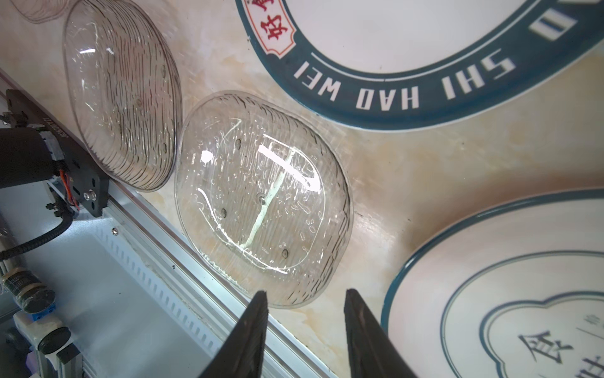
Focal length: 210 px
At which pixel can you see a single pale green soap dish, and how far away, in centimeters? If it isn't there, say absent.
absent

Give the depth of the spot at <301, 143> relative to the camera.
14.6 centimeters.

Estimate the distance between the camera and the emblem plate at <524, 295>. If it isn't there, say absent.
11.4 centimeters.

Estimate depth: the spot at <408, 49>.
10.4 centimeters.

